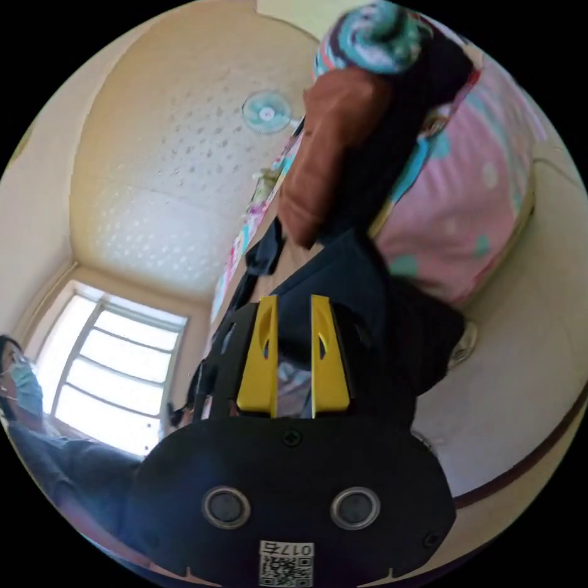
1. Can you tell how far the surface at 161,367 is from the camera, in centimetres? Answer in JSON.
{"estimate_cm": 173}
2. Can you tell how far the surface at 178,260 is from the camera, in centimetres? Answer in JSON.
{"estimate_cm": 196}
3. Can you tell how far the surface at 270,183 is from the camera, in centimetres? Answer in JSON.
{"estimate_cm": 112}
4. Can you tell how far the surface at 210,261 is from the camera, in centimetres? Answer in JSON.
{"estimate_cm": 206}
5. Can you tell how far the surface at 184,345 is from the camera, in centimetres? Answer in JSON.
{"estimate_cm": 194}
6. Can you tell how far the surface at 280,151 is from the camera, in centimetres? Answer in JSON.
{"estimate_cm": 137}
